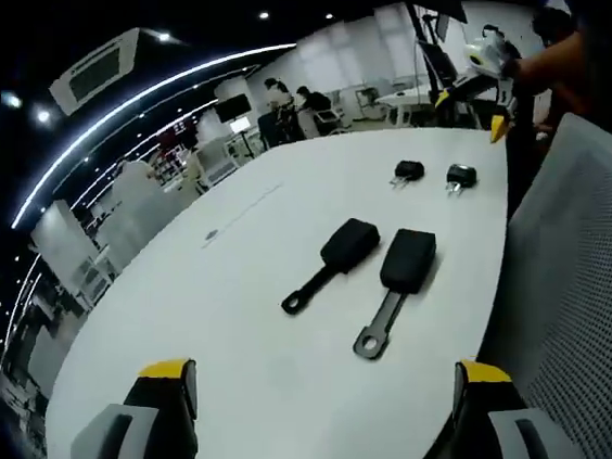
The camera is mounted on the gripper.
In this image, the depth of the surface at <308, 211> is roughly forty-nine centimetres.
In this image, the depth of the surface at <310, 238> is roughly forty centimetres.
In this image, the depth of the surface at <374, 375> is roughly seventeen centimetres.
In this image, the depth of the surface at <263, 305> is roughly thirty-one centimetres.
